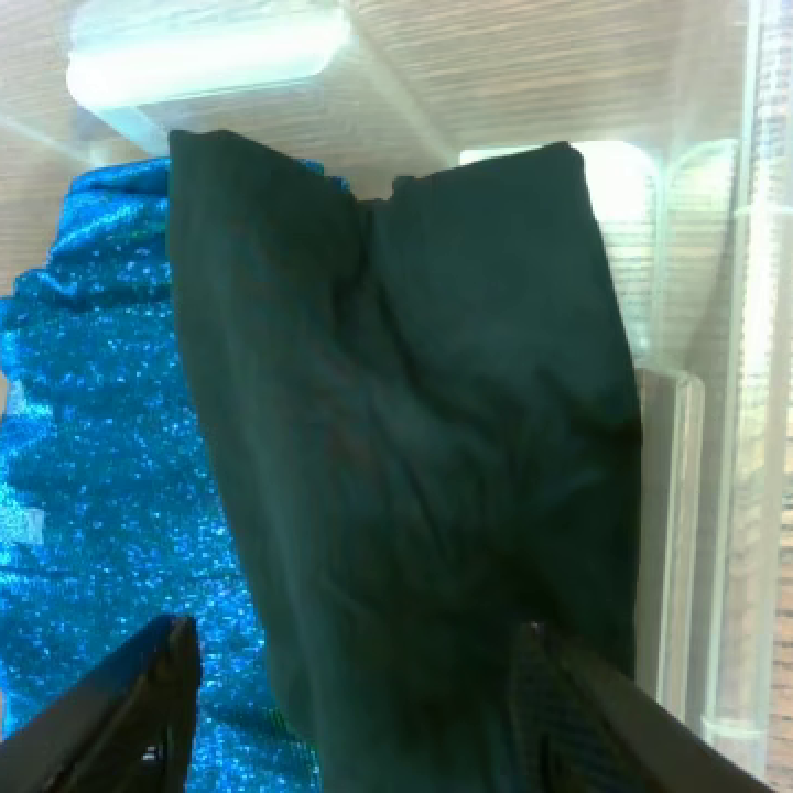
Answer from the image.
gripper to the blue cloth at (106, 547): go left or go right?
left
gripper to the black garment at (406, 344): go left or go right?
right
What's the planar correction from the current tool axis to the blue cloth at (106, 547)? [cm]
left 8.0 cm, down 7.0 cm
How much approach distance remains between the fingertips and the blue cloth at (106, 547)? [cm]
approximately 11.6 cm
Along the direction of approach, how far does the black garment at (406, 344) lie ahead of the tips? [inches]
approximately 4.9 in
